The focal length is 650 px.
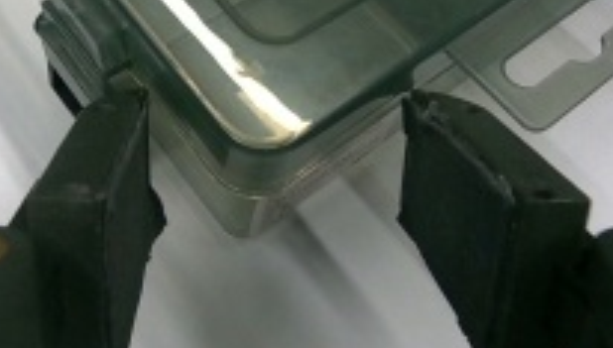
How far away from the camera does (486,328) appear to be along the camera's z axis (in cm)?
7.7

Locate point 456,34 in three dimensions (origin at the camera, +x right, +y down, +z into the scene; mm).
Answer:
(21, -20, 94)

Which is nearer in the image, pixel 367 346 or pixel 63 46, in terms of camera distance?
pixel 63 46

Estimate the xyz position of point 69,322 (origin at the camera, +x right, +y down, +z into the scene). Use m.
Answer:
(-0.024, 0.015, 0.065)

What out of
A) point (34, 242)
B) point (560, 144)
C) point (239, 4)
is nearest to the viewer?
point (34, 242)

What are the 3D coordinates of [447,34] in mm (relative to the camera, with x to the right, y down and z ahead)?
(20, -20, 94)

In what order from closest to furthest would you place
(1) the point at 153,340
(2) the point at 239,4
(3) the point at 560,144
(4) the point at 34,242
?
(4) the point at 34,242 < (2) the point at 239,4 < (1) the point at 153,340 < (3) the point at 560,144

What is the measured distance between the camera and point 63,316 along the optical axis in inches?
2.56

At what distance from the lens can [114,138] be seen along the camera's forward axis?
78mm

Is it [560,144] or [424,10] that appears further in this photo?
[560,144]

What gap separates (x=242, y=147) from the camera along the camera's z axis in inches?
3.43

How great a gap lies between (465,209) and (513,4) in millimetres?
45

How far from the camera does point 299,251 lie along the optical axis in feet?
0.427

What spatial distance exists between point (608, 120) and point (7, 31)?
138mm

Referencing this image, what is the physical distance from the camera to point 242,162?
90 millimetres

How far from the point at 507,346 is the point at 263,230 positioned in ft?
0.198

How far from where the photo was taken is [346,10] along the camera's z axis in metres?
0.089

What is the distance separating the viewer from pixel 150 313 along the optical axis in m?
0.121

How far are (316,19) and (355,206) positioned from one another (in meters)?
0.055

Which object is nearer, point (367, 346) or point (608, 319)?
point (608, 319)

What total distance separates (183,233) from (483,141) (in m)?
0.067

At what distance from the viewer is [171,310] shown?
0.122 m

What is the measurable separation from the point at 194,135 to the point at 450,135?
3.2 centimetres
